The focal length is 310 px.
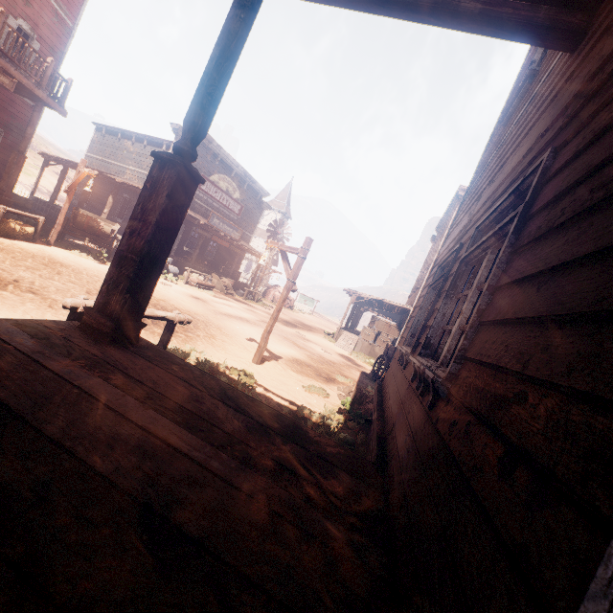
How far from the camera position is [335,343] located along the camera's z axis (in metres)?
19.0

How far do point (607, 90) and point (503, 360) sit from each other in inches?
53.2

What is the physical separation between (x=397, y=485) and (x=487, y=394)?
1074mm

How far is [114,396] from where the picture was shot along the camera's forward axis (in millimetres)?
1851

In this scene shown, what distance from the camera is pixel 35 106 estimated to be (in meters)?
11.1

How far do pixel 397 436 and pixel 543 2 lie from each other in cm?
359

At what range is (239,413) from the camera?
7.70 ft

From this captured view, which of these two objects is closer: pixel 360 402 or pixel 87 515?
pixel 87 515

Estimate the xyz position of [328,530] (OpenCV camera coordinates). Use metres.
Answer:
(0.11, 1.09, 1.50)

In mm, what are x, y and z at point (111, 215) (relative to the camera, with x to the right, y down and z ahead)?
(-12212, -5731, 19203)

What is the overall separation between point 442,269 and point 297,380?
4.48 m

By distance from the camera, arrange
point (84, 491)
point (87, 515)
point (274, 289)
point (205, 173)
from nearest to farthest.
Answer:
point (87, 515), point (84, 491), point (205, 173), point (274, 289)

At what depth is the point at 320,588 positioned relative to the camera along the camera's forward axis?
1179 millimetres

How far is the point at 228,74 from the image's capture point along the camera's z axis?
2.66 metres

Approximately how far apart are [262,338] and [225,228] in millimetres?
15648

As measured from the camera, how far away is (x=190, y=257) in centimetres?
2208

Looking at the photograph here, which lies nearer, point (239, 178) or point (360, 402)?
point (360, 402)

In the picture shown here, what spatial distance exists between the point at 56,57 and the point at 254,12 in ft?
58.3

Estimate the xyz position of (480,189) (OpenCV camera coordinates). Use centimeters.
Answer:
(247, -167, 436)

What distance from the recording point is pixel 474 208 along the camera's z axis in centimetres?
397

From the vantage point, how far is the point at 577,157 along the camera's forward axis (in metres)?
1.44

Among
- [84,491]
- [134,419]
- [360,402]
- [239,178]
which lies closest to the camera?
[84,491]

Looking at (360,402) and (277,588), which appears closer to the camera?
(277,588)
